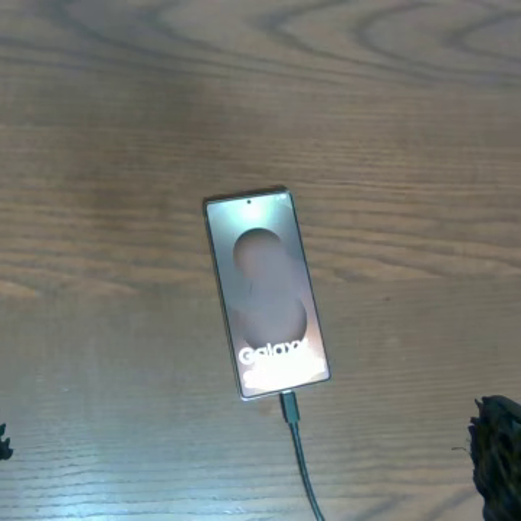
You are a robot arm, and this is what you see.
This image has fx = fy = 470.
How far do the fingertips need to slide left or right to match up with the phone @ (x=253, y=230), in millimetres? A rough figure will do. -> right 25 mm
Still short of the phone @ (x=253, y=230) after the jaws advance 600 mm straight ahead? -> nope
